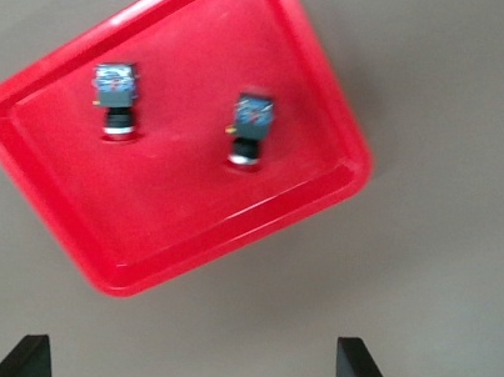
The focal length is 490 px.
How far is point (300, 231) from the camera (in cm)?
53.9
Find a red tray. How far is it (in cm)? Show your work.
Position in the image: (186, 197)
Edges: (27, 198), (325, 56)
Apparent size = sqrt((325 - 27)^2 + (198 - 56)^2) = 330 px
Physical size: about 33.1 cm
Depth = focal length * physical size / apparent size = 490 * 33.1 / 330 = 49.1 cm
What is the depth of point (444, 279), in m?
0.55
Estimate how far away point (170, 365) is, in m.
0.61
